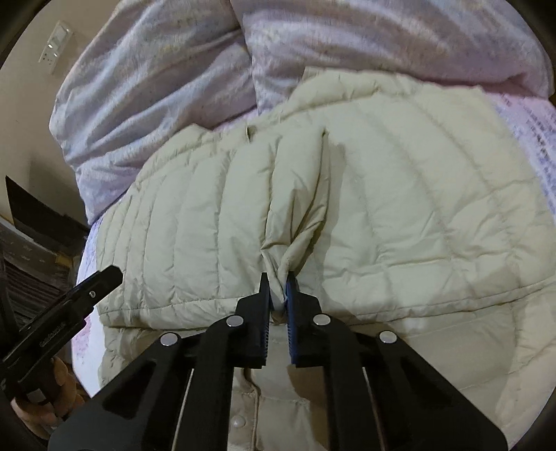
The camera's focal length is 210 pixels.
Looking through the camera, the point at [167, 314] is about 5.8 in away.
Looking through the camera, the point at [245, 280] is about 5.0 in away.
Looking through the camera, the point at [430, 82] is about 7.0 in away.
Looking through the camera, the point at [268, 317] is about 3.4 in away.
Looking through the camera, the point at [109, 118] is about 10.5 in away.
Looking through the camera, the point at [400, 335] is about 3.9 in away.
